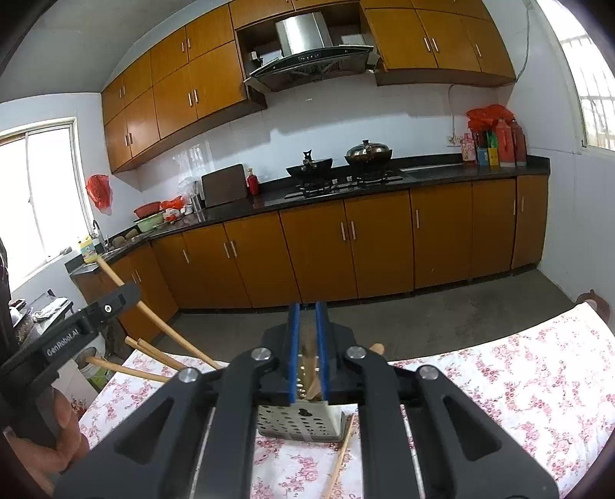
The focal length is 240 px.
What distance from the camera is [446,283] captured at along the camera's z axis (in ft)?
4.42

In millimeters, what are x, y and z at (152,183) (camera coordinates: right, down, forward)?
(-1609, -698, 2015)

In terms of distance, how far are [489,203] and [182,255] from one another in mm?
2093

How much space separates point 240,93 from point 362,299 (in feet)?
5.31

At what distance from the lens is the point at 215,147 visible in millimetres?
1784

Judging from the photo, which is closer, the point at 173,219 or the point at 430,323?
the point at 430,323

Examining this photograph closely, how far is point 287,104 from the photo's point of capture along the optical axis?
1.57m

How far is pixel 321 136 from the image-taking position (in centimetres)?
162.9

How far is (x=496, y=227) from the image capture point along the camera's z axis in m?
1.13

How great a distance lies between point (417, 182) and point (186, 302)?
1.90m

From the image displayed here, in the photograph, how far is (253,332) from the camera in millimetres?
1487

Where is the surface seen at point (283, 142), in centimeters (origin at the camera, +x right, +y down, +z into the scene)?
(-17.9, -83.9, 169.1)

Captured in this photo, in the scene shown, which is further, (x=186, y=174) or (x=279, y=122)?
(x=186, y=174)

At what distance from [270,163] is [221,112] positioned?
57.1 cm

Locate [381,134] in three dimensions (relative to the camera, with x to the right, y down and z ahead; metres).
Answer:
(0.556, -0.869, 1.550)

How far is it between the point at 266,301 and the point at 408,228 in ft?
3.44

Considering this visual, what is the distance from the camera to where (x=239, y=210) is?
1422 millimetres

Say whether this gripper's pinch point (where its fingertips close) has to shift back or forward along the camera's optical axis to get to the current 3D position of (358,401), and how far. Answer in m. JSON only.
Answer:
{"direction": "back", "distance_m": 0.063}

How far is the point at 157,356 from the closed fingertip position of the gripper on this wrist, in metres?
0.14

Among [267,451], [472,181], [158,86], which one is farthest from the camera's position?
[158,86]

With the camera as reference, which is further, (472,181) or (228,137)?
(228,137)

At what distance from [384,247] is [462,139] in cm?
111.7

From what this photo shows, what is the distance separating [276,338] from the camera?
9.1 cm

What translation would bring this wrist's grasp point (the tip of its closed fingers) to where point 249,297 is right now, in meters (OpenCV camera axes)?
(-0.404, 0.295, 1.490)

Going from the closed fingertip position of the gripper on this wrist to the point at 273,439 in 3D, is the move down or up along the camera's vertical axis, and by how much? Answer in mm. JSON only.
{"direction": "down", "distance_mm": 244}

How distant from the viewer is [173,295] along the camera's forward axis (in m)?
1.76

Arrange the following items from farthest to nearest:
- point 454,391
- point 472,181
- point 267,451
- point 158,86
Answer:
point 158,86 → point 472,181 → point 267,451 → point 454,391
